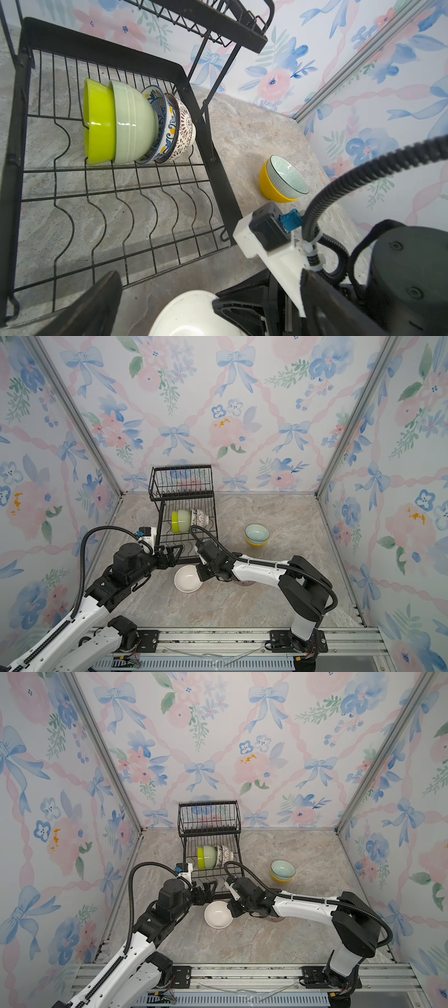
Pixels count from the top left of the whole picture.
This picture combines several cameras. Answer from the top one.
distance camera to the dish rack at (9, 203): 172 millimeters
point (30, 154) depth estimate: 243 millimeters
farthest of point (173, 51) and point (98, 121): point (173, 51)
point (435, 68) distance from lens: 561 millimeters
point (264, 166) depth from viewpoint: 437 millimeters
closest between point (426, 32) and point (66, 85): point (66, 85)
